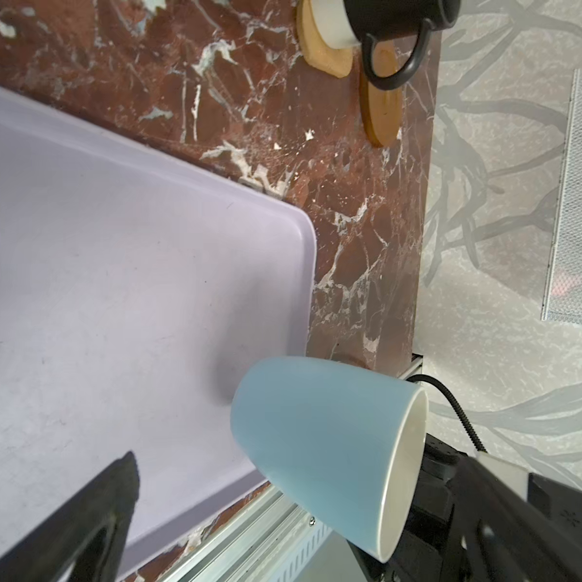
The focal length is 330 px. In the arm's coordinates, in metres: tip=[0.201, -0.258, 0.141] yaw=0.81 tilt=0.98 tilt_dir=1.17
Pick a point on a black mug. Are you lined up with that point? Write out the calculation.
Black mug: at (352, 23)
Spot straight below the gripper: (85, 371)
Gap right in the picture: about 0.201 m
Gap up in the picture: about 0.222 m
Picture right, in the arm's axes = (cos(yaw), sin(yaw)) = (cos(0.81), sin(0.81)) = (0.689, 0.724)
Picture up, in the arm's axes = (-sin(yaw), cos(yaw)) = (-0.724, 0.689)
Move = gap right * picture right + gap up * picture up = 0.201 * (0.689, 0.724) + 0.222 * (-0.724, 0.689) = (-0.022, 0.298) m
Target = tip + move = (0.201, -0.258) + (-0.022, 0.298) = (0.179, 0.040) m
Distance to move = sqrt((-0.022)^2 + 0.298^2) = 0.299 m
Lined up (within 0.02 m)? 0.299 >= 0.02, so no
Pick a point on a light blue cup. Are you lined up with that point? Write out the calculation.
Light blue cup: at (326, 421)
Spot straight below the gripper: (85, 371)
Gap right in the picture: about 0.069 m
Gap up in the picture: about -0.024 m
Picture right, in the arm's axes = (cos(yaw), sin(yaw)) = (cos(0.81), sin(0.81)) = (0.689, 0.724)
Picture up, in the arm's axes = (-sin(yaw), cos(yaw)) = (-0.724, 0.689)
Move = gap right * picture right + gap up * picture up = 0.069 * (0.689, 0.724) + (-0.024) * (-0.724, 0.689) = (0.065, 0.033) m
Target = tip + move = (0.201, -0.258) + (0.065, 0.033) = (0.266, -0.225) m
Distance to move = sqrt(0.065^2 + 0.033^2) = 0.073 m
Lined up (within 0.02 m)? 0.073 >= 0.02, so no
